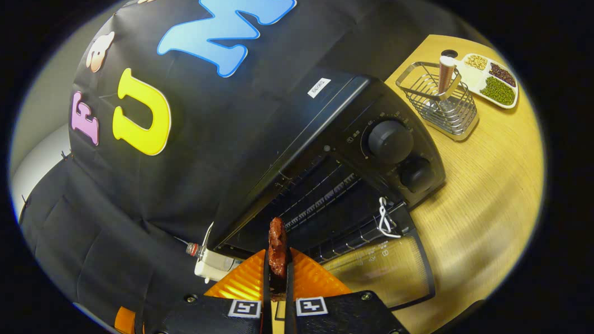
Range to point (140, 116)?
Answer: 412 millimeters
depth of point (304, 130)
Answer: 144 millimeters
From where the camera stands, is the oven at pixel (339, 138) or point (312, 46) closer?
Answer: the oven at pixel (339, 138)
Not the pixel distance, the real one: how far is point (312, 46) from the oven at pixel (339, 138)?
Answer: 382 millimeters
Give me the depth of point (230, 86).
Answer: 406 millimeters
Estimate how far from the lens point (421, 153) is.
Answer: 143 millimeters
What is the true 3D distance from point (140, 116) to point (421, 153)?
Answer: 720 millimeters
